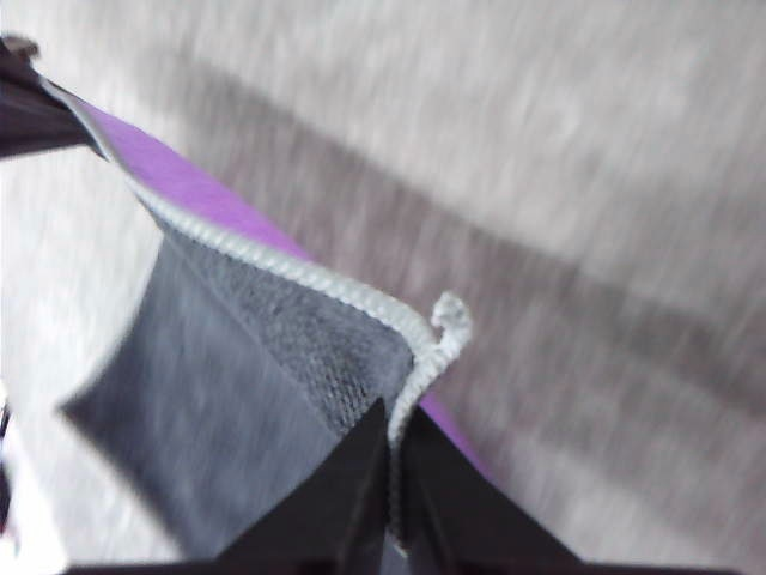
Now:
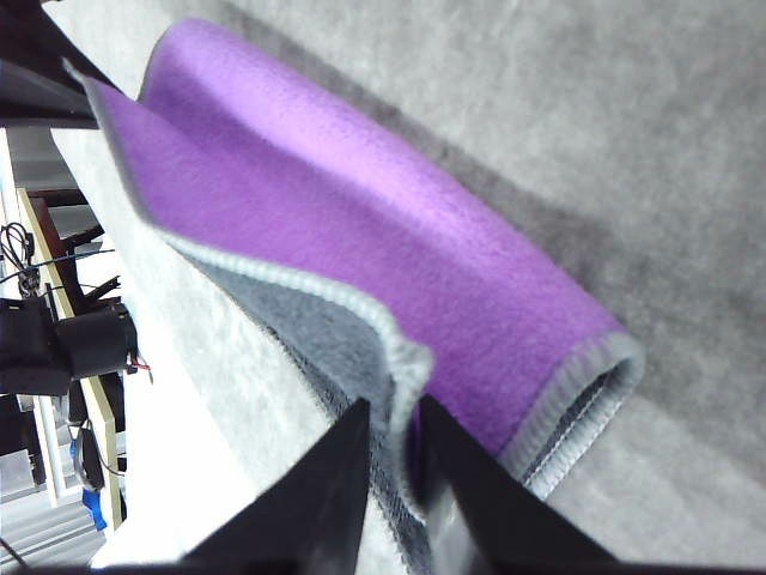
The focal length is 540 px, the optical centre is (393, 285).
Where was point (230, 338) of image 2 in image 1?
[117, 529]
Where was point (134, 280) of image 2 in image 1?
[20, 441]
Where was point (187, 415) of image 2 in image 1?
out of view
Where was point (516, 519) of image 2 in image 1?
on the gripper
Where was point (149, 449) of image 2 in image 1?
out of view
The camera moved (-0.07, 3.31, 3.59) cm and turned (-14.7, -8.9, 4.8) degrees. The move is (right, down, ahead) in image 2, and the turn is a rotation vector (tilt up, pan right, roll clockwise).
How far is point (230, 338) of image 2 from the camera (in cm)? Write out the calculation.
In image 1: (117, 529)
Lens distortion: small
Without the rotation = (117, 529) rotated by (14.7, 8.9, -4.8) degrees = (245, 383)
Parallax in y = 383 − 338 = 45 px
Pixels from centre = 383 − 285 = 98 px
Depth = (focal length × move down − pixels from centre × move ahead) / parallax = (540 × 3.31 − 98 × 3.59) / 45 = (1787.4 − 351.82) / 45 = 1435.58 / 45 = 31.9 cm
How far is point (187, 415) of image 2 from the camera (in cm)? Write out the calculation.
In image 1: out of view, so can't triangulate
Depth by eye ≈ 43.3 cm
